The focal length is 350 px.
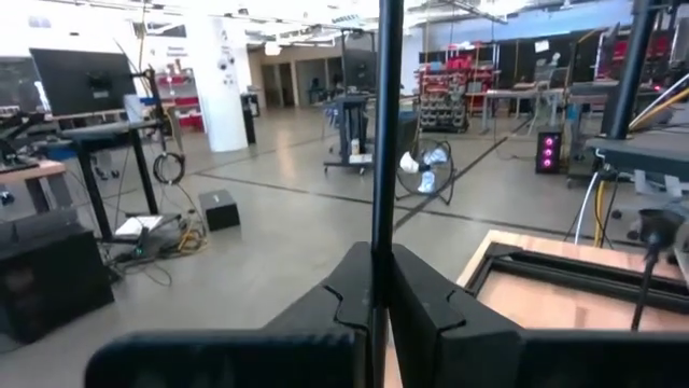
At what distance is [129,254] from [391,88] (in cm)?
301.9

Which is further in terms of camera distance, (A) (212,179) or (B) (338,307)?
(A) (212,179)

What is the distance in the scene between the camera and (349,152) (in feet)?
14.81

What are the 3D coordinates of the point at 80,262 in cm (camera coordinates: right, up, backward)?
(-152.8, -37.2, -197.1)

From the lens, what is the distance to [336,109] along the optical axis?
13.640ft

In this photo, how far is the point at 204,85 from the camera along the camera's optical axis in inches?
219.02

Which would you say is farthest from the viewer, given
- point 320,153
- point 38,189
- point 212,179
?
point 320,153

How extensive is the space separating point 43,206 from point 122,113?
33.98 inches

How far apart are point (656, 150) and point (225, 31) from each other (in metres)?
5.87

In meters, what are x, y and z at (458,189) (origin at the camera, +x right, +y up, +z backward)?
(1.140, 0.083, -3.598)

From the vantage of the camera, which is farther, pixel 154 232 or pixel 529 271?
pixel 154 232

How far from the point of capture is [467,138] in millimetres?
5581

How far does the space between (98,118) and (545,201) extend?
3781 mm

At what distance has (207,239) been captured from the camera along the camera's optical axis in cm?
288.6

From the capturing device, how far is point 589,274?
0.61 m

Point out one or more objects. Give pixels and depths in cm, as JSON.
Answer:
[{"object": "stem", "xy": [384, 162], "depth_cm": 9.0}]

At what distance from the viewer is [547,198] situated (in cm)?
318.2

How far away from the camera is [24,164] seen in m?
2.06
